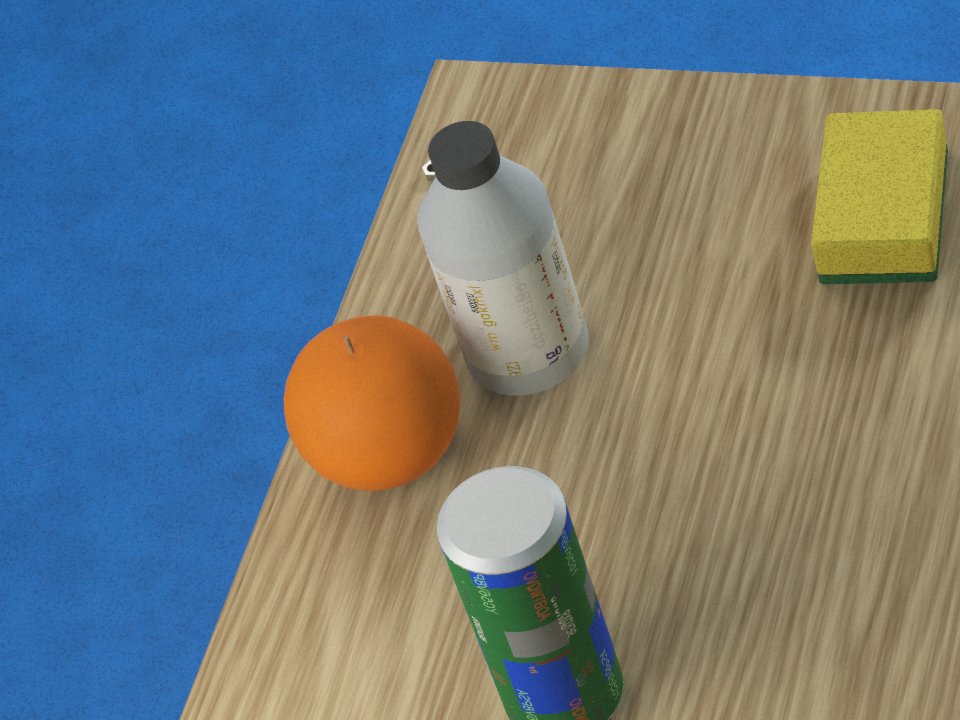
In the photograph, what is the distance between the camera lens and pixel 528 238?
132.6cm

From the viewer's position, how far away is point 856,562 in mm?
1294

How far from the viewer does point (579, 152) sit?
1.490m

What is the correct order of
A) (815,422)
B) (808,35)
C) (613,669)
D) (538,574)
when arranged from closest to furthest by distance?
1. (538,574)
2. (613,669)
3. (815,422)
4. (808,35)

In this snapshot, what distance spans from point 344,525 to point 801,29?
1.162 meters

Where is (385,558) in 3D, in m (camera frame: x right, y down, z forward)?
(-0.043, 0.091, 1.353)

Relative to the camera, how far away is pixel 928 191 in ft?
4.536

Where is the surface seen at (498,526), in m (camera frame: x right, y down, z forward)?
(0.007, 0.066, 1.179)

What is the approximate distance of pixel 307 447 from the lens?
134.4 centimetres

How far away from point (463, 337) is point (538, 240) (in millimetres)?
73

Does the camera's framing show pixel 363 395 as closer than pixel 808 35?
Yes

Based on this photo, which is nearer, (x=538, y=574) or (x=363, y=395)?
(x=538, y=574)

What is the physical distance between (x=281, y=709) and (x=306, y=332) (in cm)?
104.1

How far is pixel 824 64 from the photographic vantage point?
239.9cm

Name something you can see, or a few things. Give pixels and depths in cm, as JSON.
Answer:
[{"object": "bottle", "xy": [500, 265], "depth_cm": 132.8}]

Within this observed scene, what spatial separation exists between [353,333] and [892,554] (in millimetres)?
262

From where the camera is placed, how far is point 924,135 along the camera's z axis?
1406mm

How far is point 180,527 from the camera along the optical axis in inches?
88.13
